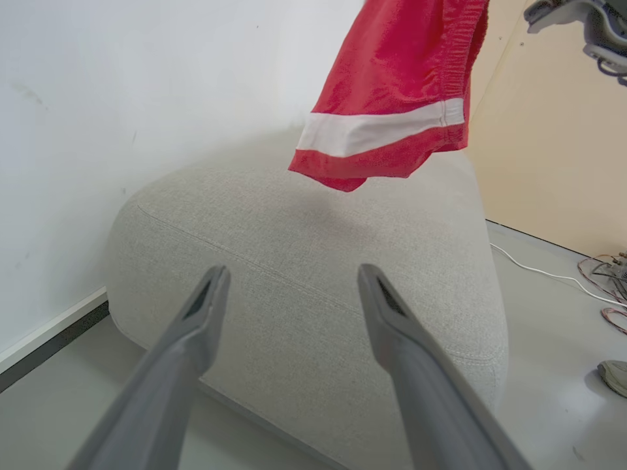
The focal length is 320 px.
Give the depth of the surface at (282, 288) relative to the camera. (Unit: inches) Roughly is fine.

The camera is separated from the surface at (282, 288) by 15 inches.

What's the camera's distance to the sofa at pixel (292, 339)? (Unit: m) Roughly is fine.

The sofa at pixel (292, 339) has a depth from the camera of 0.36 metres.

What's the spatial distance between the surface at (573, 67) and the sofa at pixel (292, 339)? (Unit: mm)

The vector from the surface at (573, 67) to the sofa at pixel (292, 339) has a length of 1523 millimetres.

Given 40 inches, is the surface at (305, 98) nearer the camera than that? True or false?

False.

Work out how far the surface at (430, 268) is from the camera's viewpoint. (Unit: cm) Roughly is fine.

The z-distance from the camera to the surface at (430, 268) is 42 centimetres.

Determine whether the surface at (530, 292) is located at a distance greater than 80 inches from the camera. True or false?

False.

